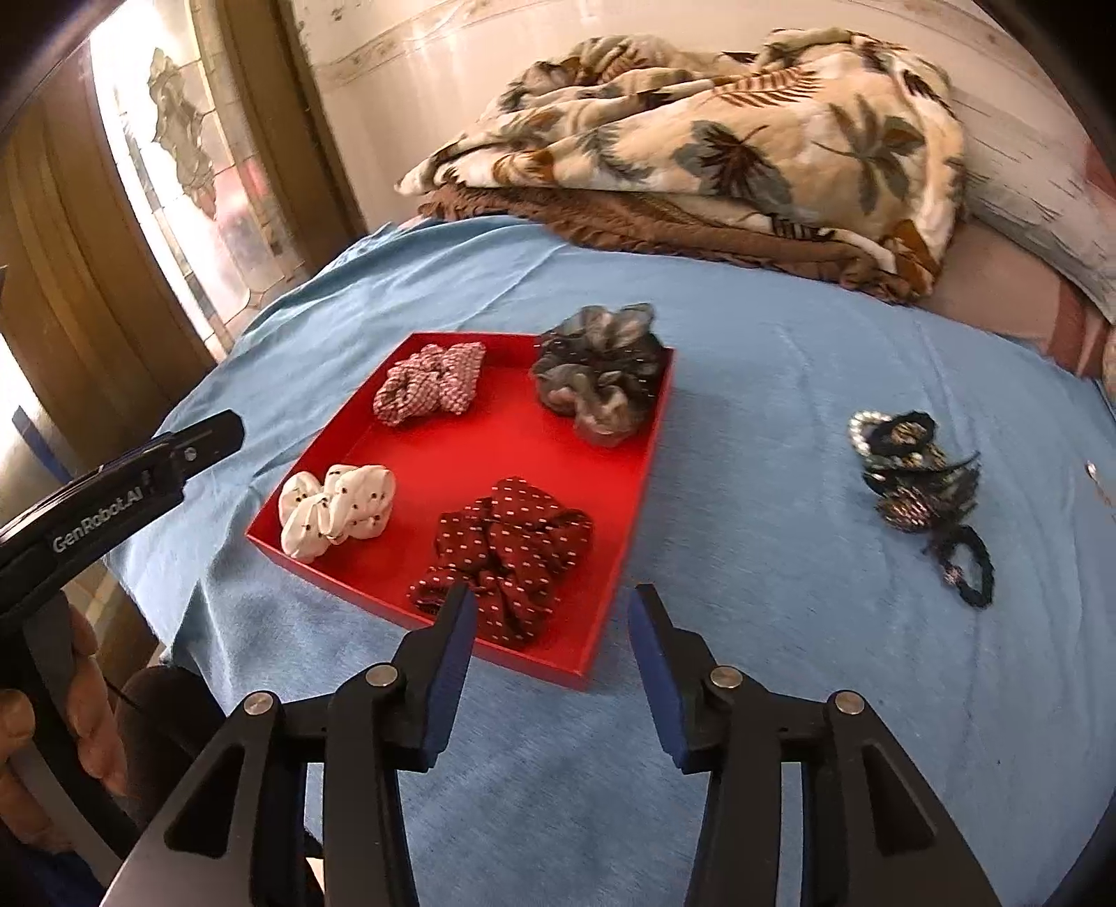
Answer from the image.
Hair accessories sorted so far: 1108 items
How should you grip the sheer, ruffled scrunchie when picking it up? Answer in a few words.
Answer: Gently, without snagging the fabric
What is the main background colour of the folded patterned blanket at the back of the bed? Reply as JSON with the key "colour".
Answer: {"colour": "cream"}
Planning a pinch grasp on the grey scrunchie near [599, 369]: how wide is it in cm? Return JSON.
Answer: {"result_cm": 9.6}
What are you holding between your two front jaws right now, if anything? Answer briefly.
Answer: Nothing; the jaws are open
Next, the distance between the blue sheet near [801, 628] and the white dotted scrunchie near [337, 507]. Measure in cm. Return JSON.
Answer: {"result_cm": 25.9}
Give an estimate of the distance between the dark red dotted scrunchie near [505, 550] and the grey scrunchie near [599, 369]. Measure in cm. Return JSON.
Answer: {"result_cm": 14.7}
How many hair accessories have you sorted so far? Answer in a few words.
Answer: 1108 items
